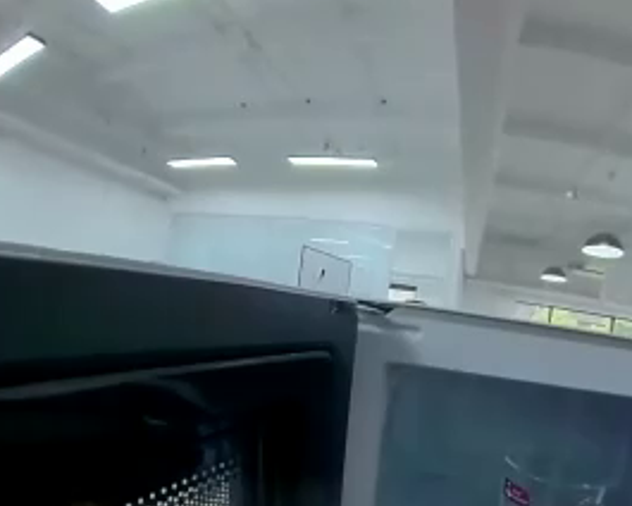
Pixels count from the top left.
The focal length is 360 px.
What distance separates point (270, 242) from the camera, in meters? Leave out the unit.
6.31
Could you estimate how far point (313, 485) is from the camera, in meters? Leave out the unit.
0.15
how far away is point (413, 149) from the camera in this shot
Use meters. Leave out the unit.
5.53
